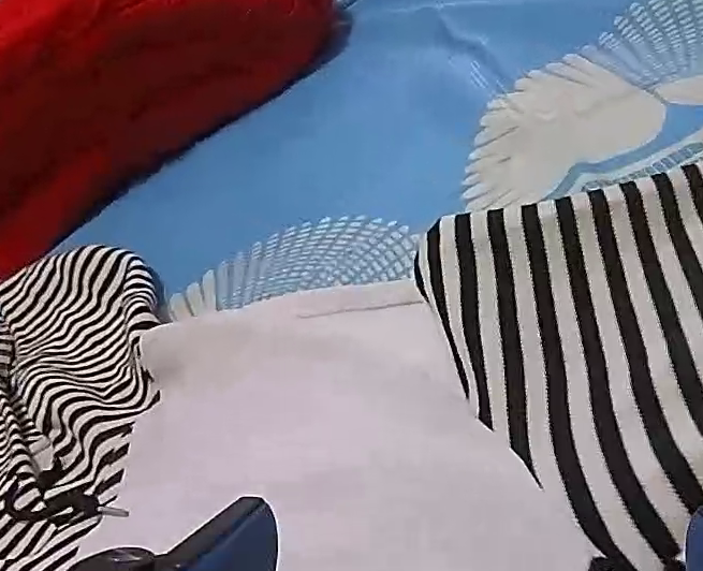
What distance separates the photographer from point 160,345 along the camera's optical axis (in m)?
0.48

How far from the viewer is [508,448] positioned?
0.937ft

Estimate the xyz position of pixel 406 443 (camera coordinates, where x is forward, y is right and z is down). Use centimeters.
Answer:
(31.3, 2.1, 6.2)

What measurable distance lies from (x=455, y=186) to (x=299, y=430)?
0.20m

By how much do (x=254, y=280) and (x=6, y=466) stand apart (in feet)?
0.70

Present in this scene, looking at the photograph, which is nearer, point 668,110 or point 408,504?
point 408,504

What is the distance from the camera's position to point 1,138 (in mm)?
765

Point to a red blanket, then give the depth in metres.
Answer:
(93, 91), 0.764 metres

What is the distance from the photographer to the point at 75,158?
808mm

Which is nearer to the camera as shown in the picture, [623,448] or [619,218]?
[623,448]

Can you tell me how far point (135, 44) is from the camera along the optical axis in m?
0.74

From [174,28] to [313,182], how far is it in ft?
0.88

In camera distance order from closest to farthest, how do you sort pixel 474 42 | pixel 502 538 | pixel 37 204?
pixel 502 538 < pixel 474 42 < pixel 37 204

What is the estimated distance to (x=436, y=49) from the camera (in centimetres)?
66.9

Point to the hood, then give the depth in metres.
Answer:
(45,390), 0.520 metres

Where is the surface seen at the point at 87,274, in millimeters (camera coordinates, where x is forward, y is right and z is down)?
(639, -218, -11)

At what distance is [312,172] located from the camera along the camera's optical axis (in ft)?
2.03

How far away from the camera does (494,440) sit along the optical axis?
291 millimetres

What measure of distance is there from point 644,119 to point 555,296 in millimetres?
161
